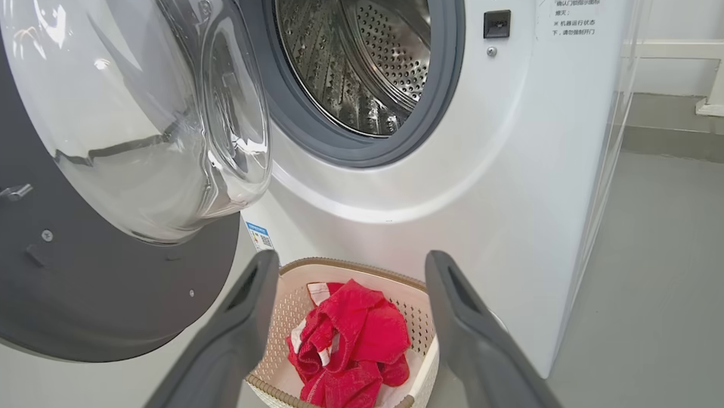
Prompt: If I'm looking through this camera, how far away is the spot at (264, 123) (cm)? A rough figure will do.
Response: 45

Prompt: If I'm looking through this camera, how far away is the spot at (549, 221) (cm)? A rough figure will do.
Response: 41

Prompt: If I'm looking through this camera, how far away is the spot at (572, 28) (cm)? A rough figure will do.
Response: 32

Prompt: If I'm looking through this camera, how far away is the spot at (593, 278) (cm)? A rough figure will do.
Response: 73

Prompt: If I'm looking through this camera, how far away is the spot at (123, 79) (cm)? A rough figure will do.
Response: 29

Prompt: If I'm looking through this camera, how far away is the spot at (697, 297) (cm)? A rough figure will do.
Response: 66

